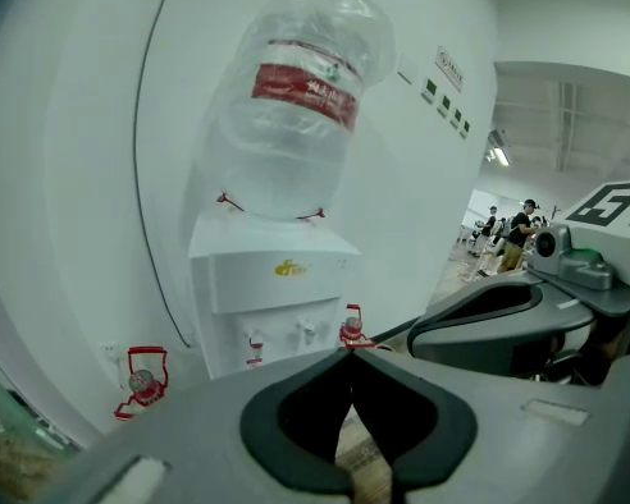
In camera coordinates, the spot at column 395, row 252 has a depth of 0.893 meters.
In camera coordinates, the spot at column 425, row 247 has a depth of 1.022 meters.
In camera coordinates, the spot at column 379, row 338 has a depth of 1.219 meters.
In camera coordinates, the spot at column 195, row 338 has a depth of 0.583 meters.
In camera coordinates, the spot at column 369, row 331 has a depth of 1.105 meters.
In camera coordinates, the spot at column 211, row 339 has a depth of 0.302 meters.
